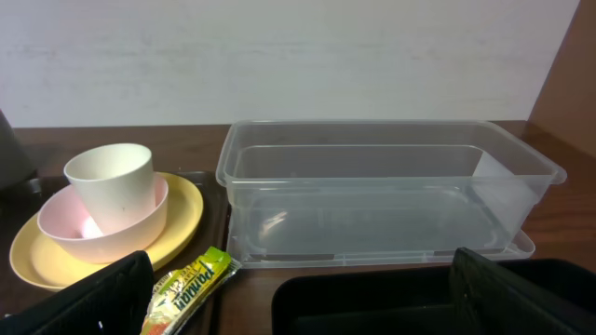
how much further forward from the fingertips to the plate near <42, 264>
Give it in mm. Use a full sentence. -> For the fingertips to be even with the plate near <42, 264>, the arm must advance 148 mm.
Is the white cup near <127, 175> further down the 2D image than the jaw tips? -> No.
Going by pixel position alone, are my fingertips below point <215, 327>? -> No.
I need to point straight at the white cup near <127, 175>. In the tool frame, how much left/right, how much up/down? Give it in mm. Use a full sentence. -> The alignment correction needed for the white cup near <127, 175> in the tool frame is 159 mm left and 54 mm down.
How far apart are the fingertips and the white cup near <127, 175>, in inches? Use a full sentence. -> The distance separating the white cup near <127, 175> from the fingertips is 9.7 in.
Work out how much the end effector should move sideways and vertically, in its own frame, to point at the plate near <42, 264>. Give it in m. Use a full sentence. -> The alignment correction needed for the plate near <42, 264> in the tool frame is 0.243 m left and 0.134 m down.
